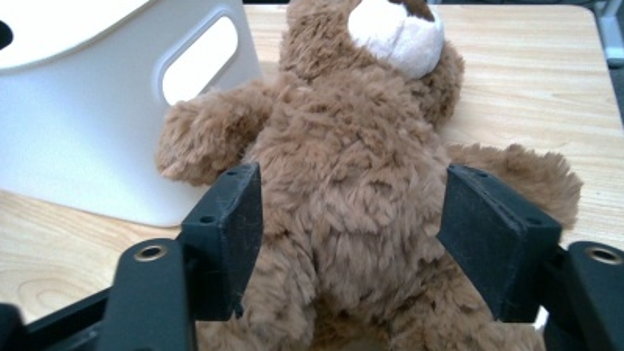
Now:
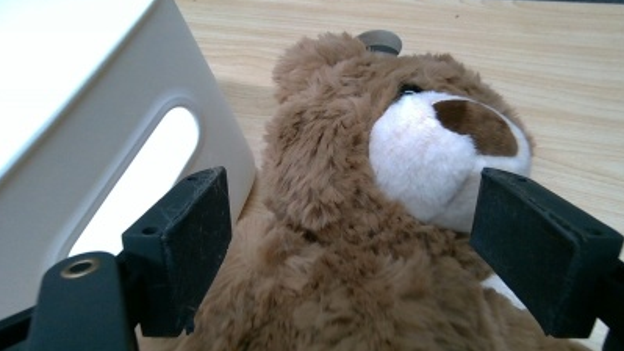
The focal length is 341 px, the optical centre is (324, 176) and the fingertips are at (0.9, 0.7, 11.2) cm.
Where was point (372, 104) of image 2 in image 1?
[350, 3]
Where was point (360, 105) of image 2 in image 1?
[342, 6]
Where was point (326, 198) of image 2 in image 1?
[321, 53]
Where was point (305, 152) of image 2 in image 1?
[309, 33]
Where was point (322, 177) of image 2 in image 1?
[319, 43]
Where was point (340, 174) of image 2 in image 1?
[330, 38]
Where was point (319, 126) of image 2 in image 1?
[318, 18]
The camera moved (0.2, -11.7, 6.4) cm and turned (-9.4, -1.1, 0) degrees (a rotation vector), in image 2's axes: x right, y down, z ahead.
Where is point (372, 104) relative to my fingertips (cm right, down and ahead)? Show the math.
In image 1: (350, 3)
Lens distortion: small
Without the rotation = (350, 3) rotated by (9.4, 1.1, 0) degrees = (360, -75)
Parallax in y = -75 − 104 = -179 px
Pixels from centre = -75 − 176 = -251 px
Depth = (focal length × move down − pixels from centre × move ahead) / parallax = (341 × (-11.7) − (-251) × 6.4) / (-179) = (-3989.7 − (-1606.4)) / (-179) = -2383.3 / (-179) = 13.3 cm
Right of the camera = (x − centre x) × depth / focal length = (372 − 324) × 13.3 / 341 = 1.9 cm
Down from the camera = (y − centre y) × depth / focal length = (104 − 176) × 13.3 / 341 = -2.8 cm
Offset = (right, down, depth) − fingertips = (1.9, -2.8, 13.3) − (0.9, 0.7, 11.2) = (1.0, -3.5, 2.1) cm
Between the fingers? no
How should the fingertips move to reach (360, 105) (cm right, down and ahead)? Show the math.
In image 1: (342, 6)
Lens distortion: small
Without the rotation = (342, 6) rotated by (9.4, 1.1, 0) degrees = (351, -71)
Parallax in y = -71 − 105 = -176 px
Pixels from centre = -71 − 176 = -247 px
Depth = (focal length × move down − pixels from centre × move ahead) / parallax = (341 × (-11.7) − (-247) × 6.4) / (-176) = (-3989.7 − (-1580.8)) / (-176) = -2408.9 / (-176) = 13.7 cm
Right of the camera = (x − centre x) × depth / focal length = (360 − 324) × 13.7 / 341 = 1.4 cm
Down from the camera = (y − centre y) × depth / focal length = (105 − 176) × 13.7 / 341 = -2.9 cm
Offset = (right, down, depth) − fingertips = (1.4, -2.9, 13.7) − (0.9, 0.7, 11.2) = (0.5, -3.6, 2.5) cm
Between the fingers? no
